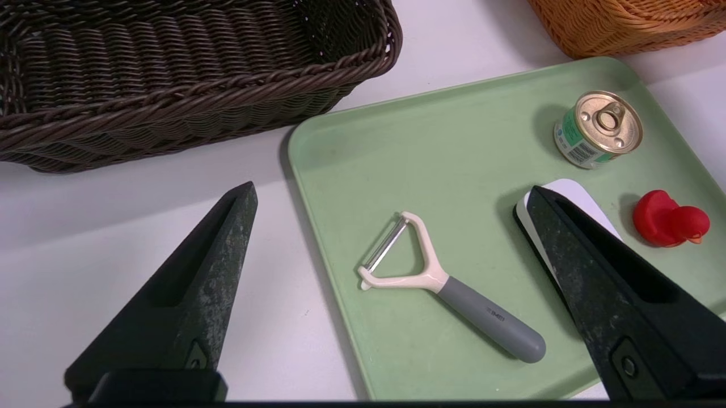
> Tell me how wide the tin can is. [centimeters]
7.5
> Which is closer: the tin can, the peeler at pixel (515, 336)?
peeler
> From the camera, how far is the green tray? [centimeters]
32.7
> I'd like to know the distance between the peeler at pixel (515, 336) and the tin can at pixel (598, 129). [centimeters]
20.1
